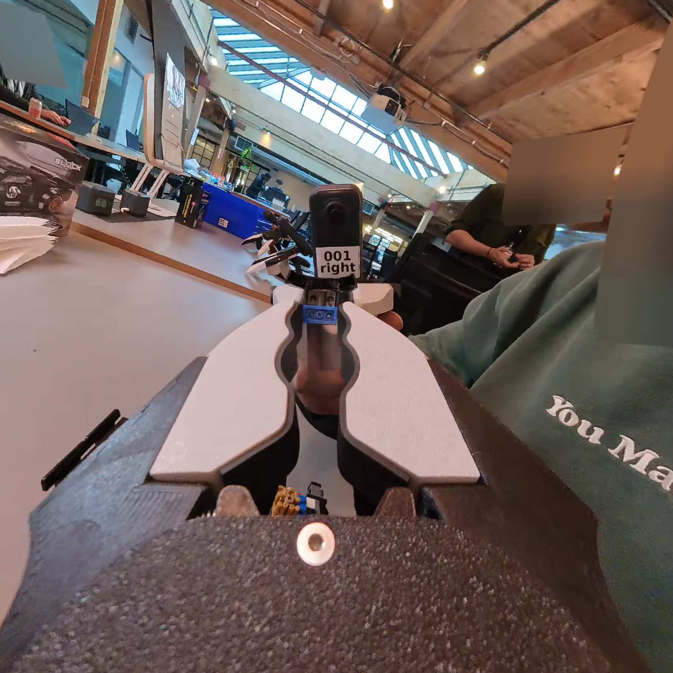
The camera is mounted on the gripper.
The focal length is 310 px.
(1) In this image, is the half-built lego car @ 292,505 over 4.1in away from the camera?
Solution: Yes
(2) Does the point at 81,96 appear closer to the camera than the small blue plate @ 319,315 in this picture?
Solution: No
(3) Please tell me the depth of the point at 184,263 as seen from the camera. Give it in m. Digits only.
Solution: 0.641
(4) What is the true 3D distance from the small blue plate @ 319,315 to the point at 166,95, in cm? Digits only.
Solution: 122.9
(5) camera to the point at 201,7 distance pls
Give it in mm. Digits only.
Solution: 4710
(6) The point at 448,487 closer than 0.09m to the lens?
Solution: Yes
